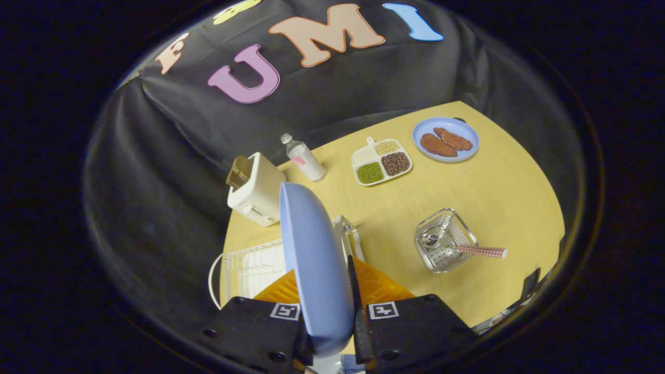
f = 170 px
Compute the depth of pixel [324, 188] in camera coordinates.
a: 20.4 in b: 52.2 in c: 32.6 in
a: 20.4 in
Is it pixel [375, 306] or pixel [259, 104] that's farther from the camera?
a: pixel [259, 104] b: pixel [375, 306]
a: pixel [259, 104]
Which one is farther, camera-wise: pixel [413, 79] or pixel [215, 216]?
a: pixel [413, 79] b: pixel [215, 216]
b: pixel [215, 216]
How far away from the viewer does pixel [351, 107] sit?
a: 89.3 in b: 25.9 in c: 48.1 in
b: 25.9 in
